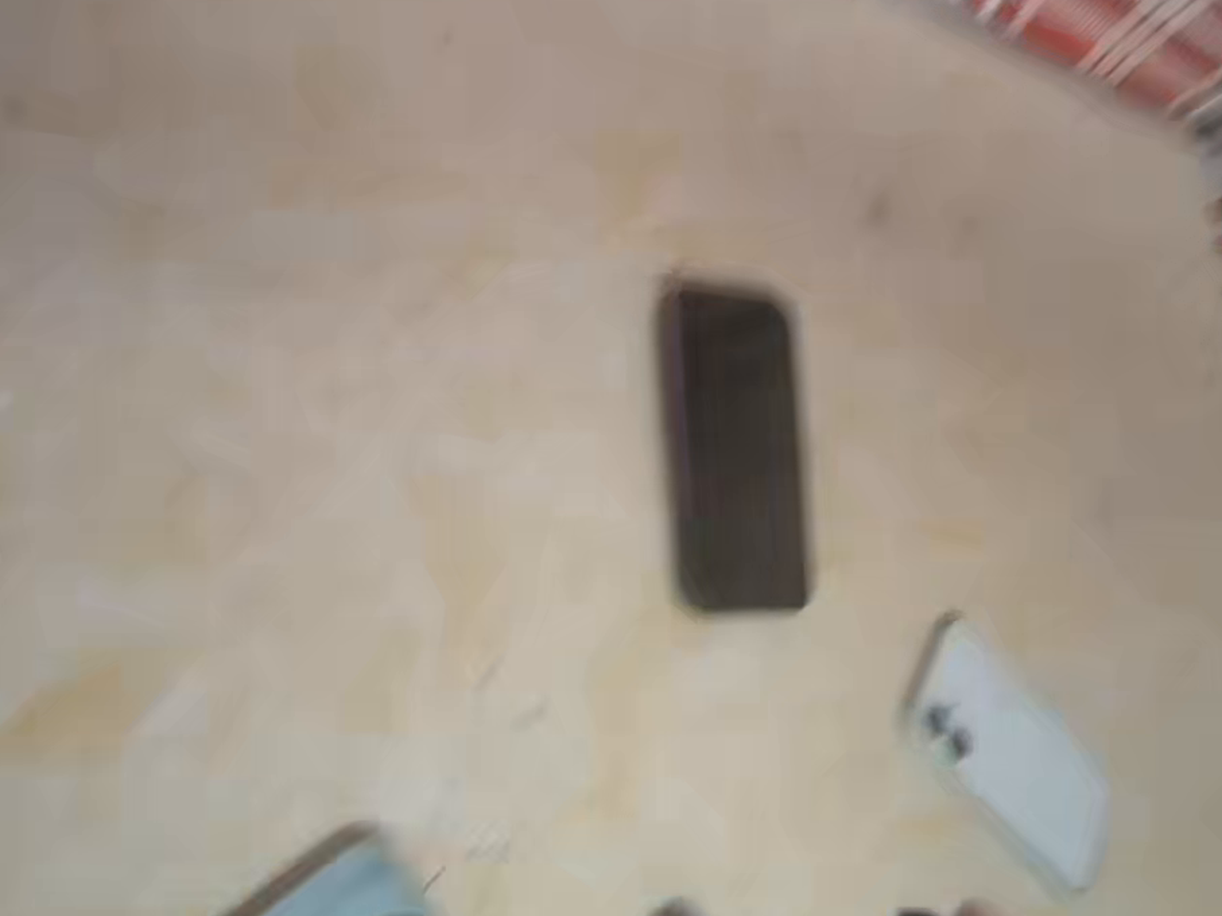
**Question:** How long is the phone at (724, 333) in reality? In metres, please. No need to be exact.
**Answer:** Approx. 0.15 m

